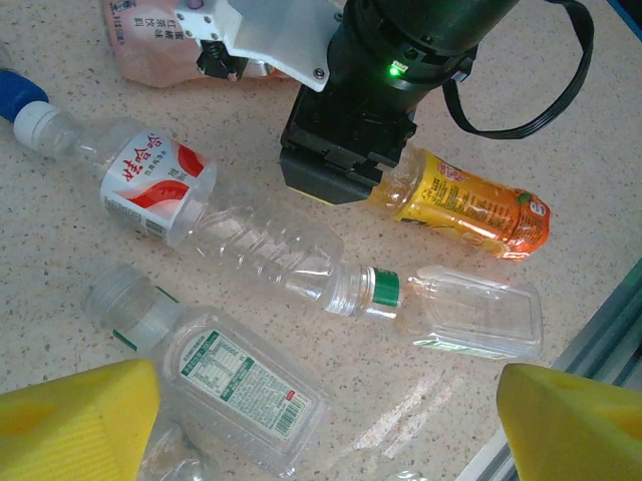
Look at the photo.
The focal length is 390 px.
Please verify whether the lens is less than 400mm from pixel [250, 363].
=> yes
Does pixel [626, 298] lie beyond 700mm of the camera?
=> no
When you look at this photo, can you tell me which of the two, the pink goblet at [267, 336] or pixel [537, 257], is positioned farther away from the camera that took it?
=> not visible
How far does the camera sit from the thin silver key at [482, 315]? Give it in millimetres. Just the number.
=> not found
